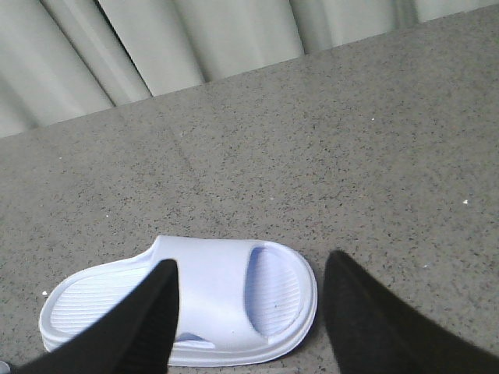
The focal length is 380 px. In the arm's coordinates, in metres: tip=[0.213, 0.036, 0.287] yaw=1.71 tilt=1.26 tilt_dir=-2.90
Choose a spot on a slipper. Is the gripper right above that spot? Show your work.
Slipper: pixel (248, 291)
Where the gripper would land: below the picture
Gap right in the picture ≈ -0.049 m
Gap up in the picture ≈ 0.094 m
Picture right, in the arm's axes = (cos(yaw), sin(yaw)) = (cos(1.71), sin(1.71)) = (-0.139, 0.990)
Picture up, in the arm's axes = (-sin(yaw), cos(yaw)) = (-0.990, -0.139)
Move = gap right × picture right + gap up × picture up = -0.049 × (-0.139, 0.990) + 0.094 × (-0.990, -0.139) = (-0.086, -0.062) m
Target = tip + move = (0.213, 0.036) + (-0.086, -0.062) = (0.127, -0.026) m
Distance to move = √((-0.086)² + (-0.062)²) = 0.106 m
Lined up (within 0.02 m)? 0.106 ≥ 0.02, so no
